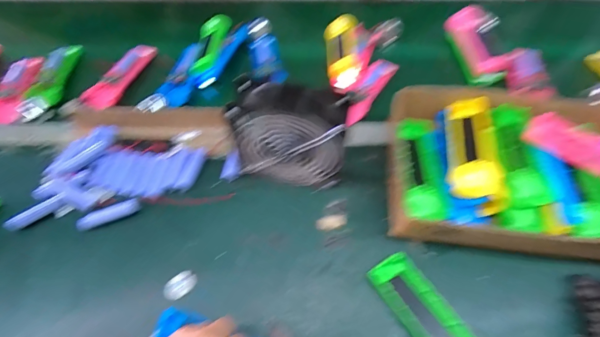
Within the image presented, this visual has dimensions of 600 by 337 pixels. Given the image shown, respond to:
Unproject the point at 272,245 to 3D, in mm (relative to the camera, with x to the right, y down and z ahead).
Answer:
(-36, 102, 432)

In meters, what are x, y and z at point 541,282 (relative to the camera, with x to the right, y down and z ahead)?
(0.290, 0.137, 0.391)

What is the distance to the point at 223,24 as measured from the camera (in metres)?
0.62

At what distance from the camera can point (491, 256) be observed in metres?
0.41

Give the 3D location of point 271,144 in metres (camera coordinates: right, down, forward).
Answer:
(-0.035, -0.030, 0.402)

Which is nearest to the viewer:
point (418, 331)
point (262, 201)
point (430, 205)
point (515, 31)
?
point (418, 331)

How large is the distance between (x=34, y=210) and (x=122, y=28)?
535 mm

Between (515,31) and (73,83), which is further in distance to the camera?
(515,31)

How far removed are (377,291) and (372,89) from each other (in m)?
0.34

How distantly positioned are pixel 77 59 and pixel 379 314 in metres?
0.70

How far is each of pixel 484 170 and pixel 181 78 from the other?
0.51 m

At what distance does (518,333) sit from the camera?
0.37 m

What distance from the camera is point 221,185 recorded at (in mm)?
473

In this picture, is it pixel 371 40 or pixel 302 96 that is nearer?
pixel 302 96

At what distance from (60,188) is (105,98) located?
188 mm

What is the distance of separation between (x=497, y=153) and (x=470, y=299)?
19.1cm

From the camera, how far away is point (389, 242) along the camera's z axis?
42.7 centimetres

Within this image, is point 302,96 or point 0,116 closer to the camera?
point 302,96

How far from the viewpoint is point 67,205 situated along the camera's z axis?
464mm

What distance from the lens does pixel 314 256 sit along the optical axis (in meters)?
0.42

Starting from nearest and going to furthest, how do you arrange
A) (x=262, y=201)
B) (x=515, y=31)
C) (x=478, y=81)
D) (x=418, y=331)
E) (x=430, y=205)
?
1. (x=418, y=331)
2. (x=430, y=205)
3. (x=262, y=201)
4. (x=478, y=81)
5. (x=515, y=31)

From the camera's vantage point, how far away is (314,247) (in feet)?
1.40

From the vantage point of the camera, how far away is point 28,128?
560 mm
